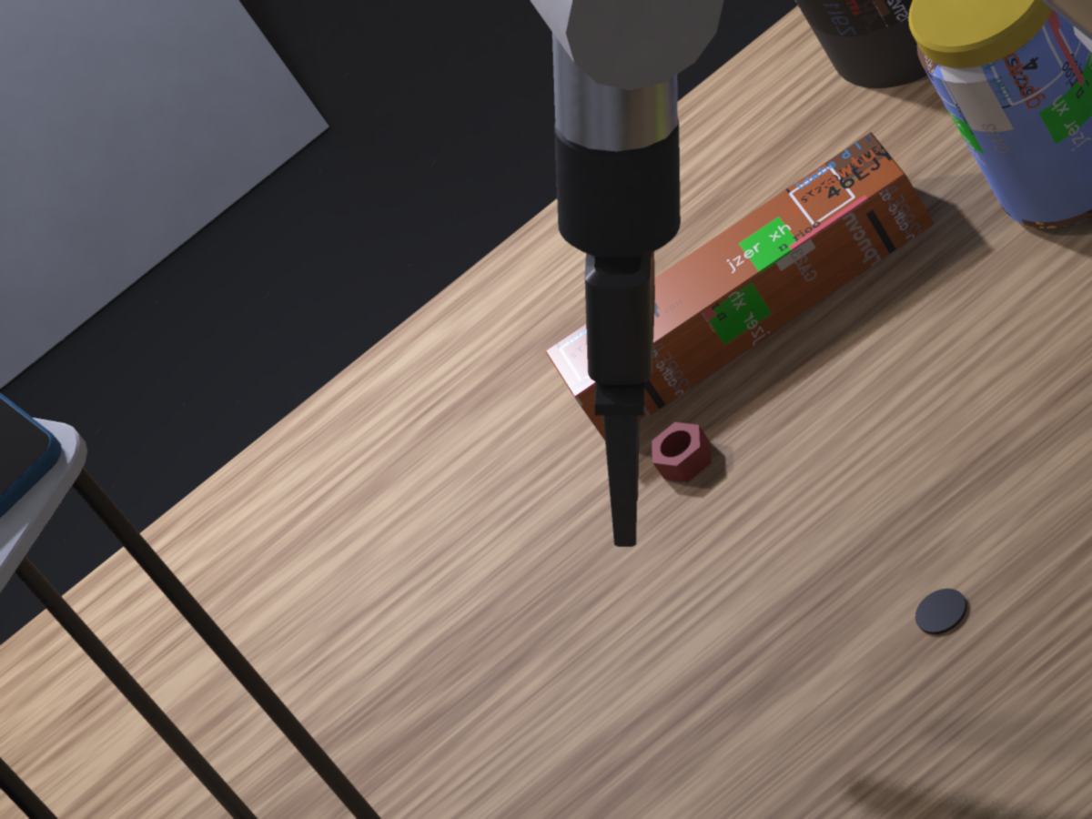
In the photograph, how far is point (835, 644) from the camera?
6.029ft

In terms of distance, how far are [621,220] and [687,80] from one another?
4.839ft

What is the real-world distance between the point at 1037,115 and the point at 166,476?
1.360m

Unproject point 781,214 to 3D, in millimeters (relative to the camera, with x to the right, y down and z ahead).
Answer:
(118, -98, 1987)

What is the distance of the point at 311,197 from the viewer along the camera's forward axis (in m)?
3.267

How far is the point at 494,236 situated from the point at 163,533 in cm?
105.0

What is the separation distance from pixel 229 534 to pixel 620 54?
1.798 ft

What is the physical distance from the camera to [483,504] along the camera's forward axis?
200.9 centimetres

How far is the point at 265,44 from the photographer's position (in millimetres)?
3245

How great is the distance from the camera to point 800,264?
1973 millimetres

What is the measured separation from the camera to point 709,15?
162.3 centimetres

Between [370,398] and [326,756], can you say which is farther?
[370,398]

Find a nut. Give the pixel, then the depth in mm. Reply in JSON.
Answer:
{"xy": [676, 444], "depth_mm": 1965}

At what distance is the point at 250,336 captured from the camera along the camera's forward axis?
10.455ft

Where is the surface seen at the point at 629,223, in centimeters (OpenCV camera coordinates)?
(3.5, -7.9, 168.1)

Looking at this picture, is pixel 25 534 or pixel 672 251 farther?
pixel 672 251

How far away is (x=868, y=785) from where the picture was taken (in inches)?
69.83

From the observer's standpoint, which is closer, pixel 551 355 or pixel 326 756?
pixel 326 756
